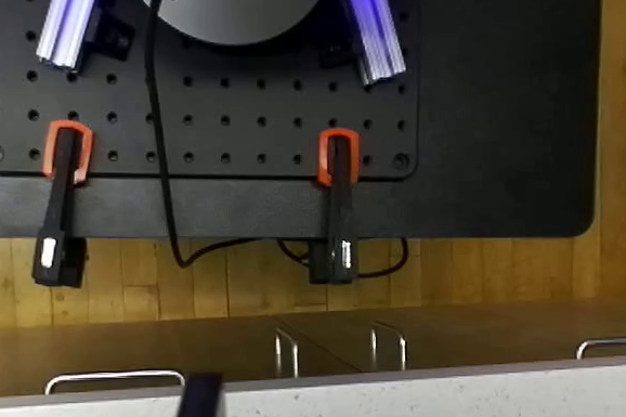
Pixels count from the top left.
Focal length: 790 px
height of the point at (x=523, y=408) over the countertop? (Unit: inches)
Around 0.0 inches.

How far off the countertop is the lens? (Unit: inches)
Around 19.2 inches.

